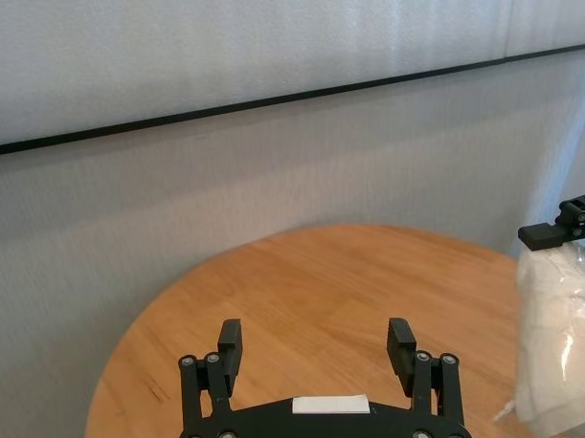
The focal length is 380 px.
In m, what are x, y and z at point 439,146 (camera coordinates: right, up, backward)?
(0.332, 0.163, -0.846)

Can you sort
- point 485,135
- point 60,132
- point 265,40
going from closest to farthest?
point 60,132
point 265,40
point 485,135

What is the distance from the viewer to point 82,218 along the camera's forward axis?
539 millimetres

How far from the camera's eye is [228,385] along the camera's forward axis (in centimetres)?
13.8

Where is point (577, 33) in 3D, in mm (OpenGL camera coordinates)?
(684, 444, -899)

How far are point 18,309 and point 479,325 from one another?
2.076 ft

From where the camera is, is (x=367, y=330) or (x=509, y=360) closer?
(x=509, y=360)

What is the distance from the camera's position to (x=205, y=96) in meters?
0.545

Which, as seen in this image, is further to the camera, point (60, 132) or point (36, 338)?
point (36, 338)

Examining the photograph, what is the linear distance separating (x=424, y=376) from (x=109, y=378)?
16.52 inches

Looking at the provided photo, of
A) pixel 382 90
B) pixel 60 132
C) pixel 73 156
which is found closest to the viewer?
pixel 60 132

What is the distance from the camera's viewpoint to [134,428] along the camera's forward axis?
0.371 meters

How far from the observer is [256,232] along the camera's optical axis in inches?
27.33

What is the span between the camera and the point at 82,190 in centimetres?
52.5

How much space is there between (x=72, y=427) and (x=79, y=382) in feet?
0.319

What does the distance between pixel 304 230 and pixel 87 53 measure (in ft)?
1.441

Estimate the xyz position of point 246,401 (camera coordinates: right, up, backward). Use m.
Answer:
(-0.048, -0.191, -0.389)

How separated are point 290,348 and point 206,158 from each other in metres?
0.321

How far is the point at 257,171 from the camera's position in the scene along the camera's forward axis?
0.649 metres

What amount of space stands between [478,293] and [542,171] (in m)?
0.803

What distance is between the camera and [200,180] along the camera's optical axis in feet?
1.984

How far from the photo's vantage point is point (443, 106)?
803 millimetres

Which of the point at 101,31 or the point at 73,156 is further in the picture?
the point at 73,156
